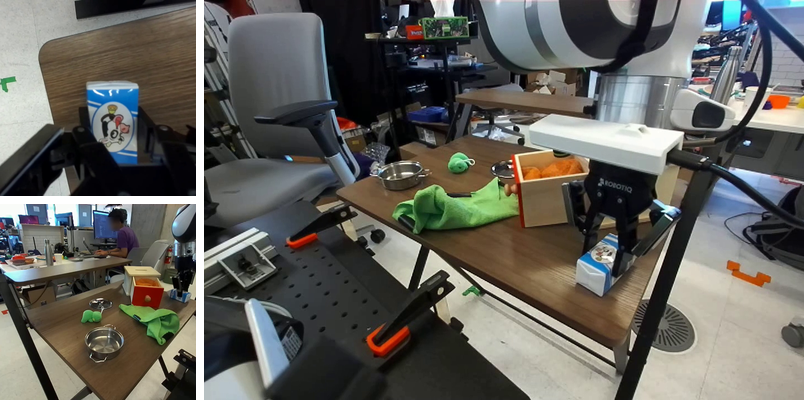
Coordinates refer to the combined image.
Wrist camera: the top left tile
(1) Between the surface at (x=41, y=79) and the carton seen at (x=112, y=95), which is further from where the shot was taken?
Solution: the surface at (x=41, y=79)
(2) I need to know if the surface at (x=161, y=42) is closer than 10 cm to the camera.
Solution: no
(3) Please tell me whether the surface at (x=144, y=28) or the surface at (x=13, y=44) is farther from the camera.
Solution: the surface at (x=13, y=44)
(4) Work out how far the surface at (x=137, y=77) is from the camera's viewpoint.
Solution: 18.4 cm
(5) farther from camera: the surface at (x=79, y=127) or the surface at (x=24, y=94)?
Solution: the surface at (x=24, y=94)
